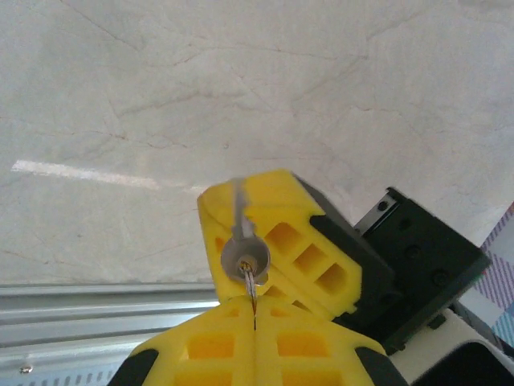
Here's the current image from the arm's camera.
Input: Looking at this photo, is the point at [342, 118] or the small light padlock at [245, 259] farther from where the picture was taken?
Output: The point at [342, 118].
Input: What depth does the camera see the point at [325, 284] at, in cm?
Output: ~11.3 centimetres.
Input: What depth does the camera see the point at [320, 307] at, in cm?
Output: ~11.2 centimetres.
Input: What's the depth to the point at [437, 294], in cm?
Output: ~11.3 centimetres.
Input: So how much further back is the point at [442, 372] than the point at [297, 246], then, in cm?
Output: ~3.6 centimetres.
